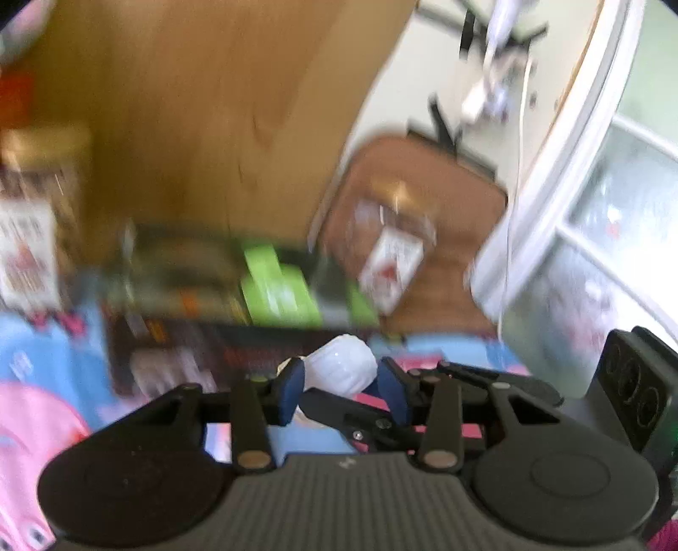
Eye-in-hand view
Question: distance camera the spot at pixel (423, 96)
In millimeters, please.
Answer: Close to 350 mm.

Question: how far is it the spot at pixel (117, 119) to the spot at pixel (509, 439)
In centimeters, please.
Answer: They're about 37.4 cm apart.

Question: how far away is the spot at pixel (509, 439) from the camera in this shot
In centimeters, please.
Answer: About 6.2 cm from the camera.

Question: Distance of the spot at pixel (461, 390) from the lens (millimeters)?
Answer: Around 90 mm.

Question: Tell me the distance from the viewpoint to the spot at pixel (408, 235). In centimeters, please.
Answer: Estimated at 34.2 cm.

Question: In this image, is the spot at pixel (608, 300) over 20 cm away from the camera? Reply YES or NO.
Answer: YES

